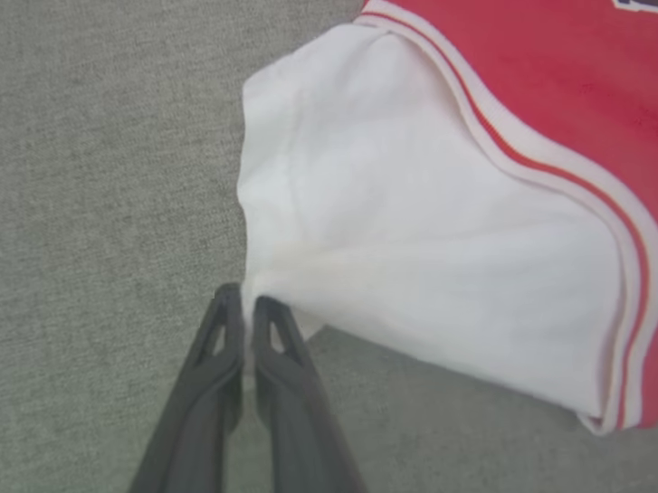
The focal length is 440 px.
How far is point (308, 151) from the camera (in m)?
0.137
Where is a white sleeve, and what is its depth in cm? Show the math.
Location: (417, 241)
Endpoints: (242, 153), (621, 267)
Size in pixels = √((621 − 242)² + (267 − 153)²) = 396 px
True size ≈ 11.6 cm
Depth = focal length × true size / size in pixels = 440 × 11.6 / 396 = 12.9 cm
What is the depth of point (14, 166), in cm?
15.1
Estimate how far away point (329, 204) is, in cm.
13.0
